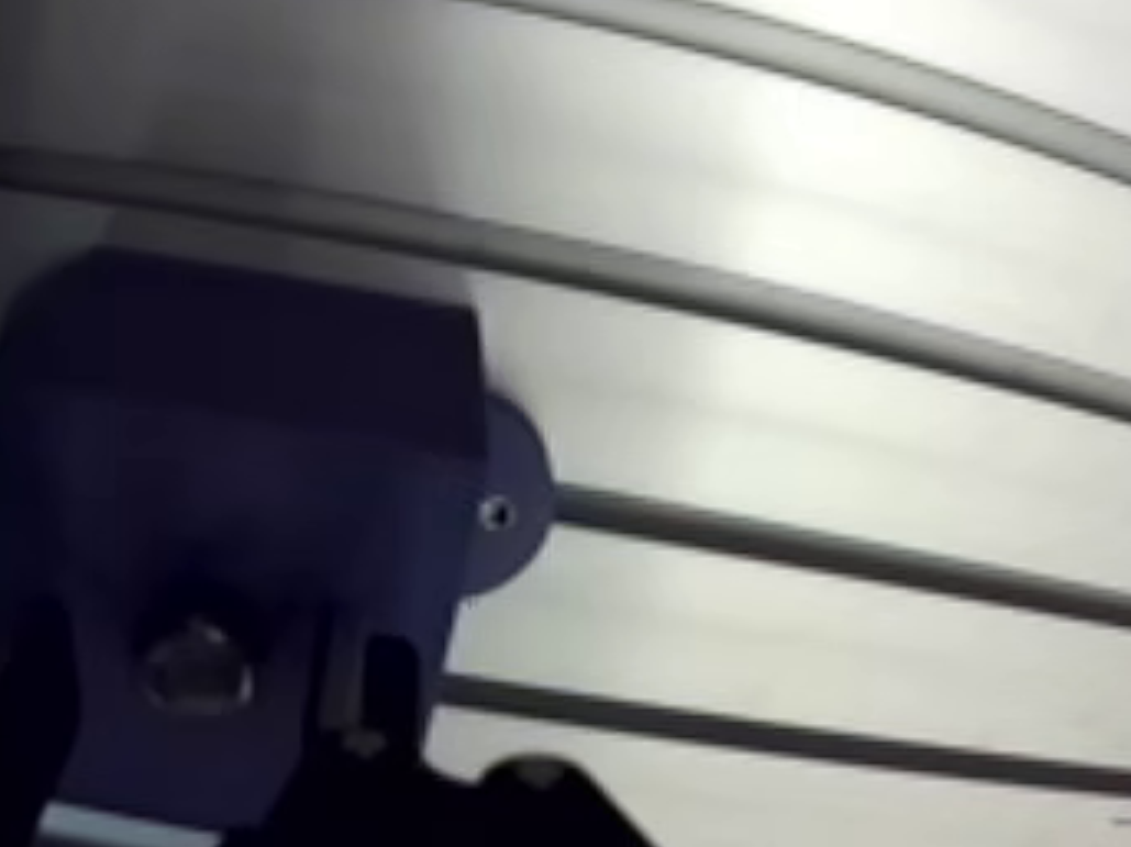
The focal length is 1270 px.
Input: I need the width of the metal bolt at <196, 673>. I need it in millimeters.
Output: 16 millimeters
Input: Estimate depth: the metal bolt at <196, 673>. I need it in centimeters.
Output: Looks like 18.1 centimeters.
